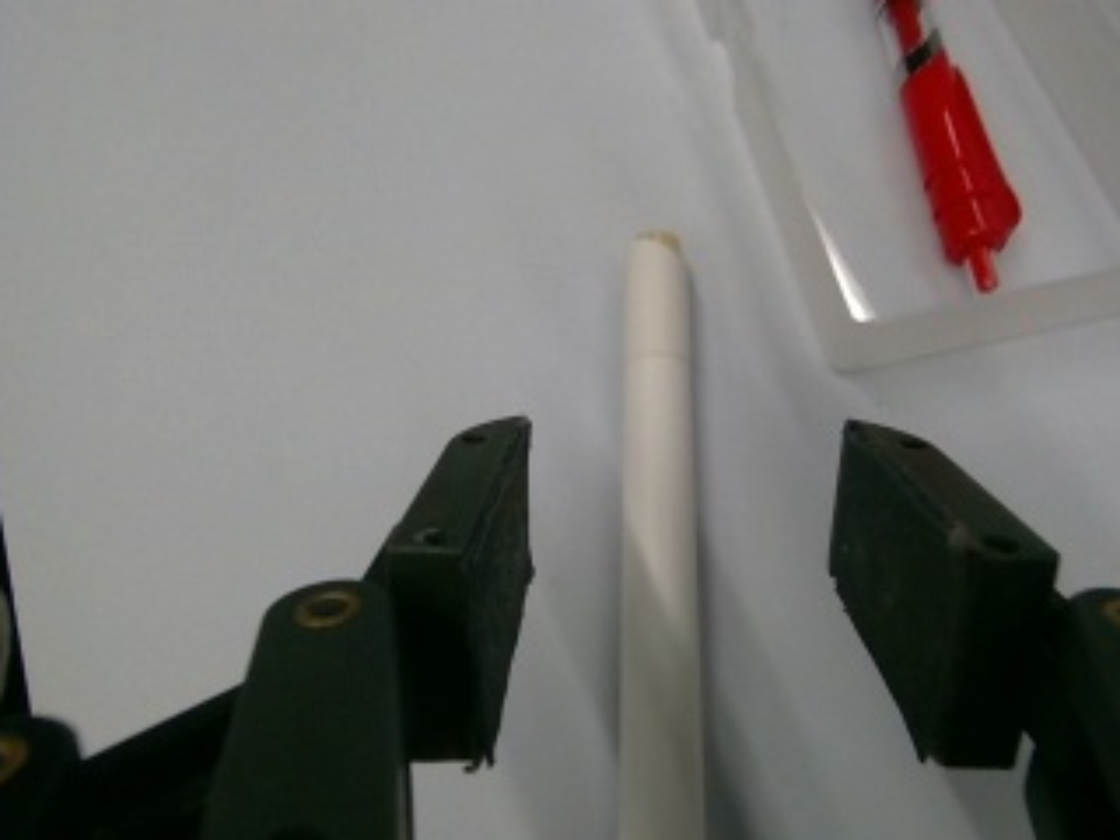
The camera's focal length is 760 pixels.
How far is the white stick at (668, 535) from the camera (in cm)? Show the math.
Real span ~ 1.2 cm
Edge pixels: (624, 535), (694, 535)
Apparent span = 694 - 624 = 70 px
Depth = focal length * real span / apparent span = 760 * 1.2 / 70 = 13.0 cm
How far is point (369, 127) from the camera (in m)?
0.18
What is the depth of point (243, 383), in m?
0.15
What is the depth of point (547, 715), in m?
0.12
